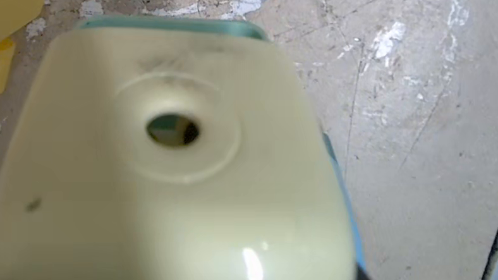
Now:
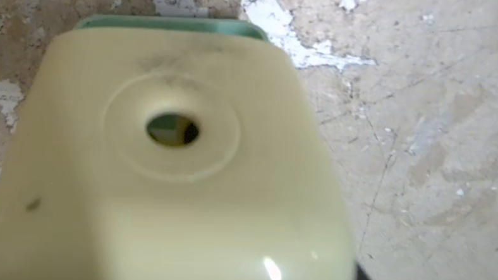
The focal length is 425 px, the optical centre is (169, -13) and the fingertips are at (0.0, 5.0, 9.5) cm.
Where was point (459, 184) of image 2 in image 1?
[418, 89]
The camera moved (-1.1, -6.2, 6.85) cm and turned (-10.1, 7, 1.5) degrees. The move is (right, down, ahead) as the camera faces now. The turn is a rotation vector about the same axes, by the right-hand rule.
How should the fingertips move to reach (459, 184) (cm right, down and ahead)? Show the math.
In image 1: (418, 89)
Lens distortion: small
With the camera's turn undone = (418, 89) rotated by (10.1, -7, -1.5) degrees = (349, 3)
Disparity in y = 3 - 184 = -181 px
Pixels from centre = 3 - (-13) = 16 px
Depth = (focal length × move down - pixels from centre × move ahead) / disparity = (425 × (-6.2) - 16 × 6.85) / (-181) = (-2635 - 109.6) / (-181) = -2744.6 / (-181) = 15.2 cm
Right of the camera ≈ 10.4 cm
Down from the camera ≈ 6.6 cm
From the fingertips = (right, down, depth) - fingertips = (10.4, 6.6, 15.2) - (0.0, 5.0, 9.5) = (10.4, 1.6, 5.7) cm
Would the fingertips close on that exact spot? no
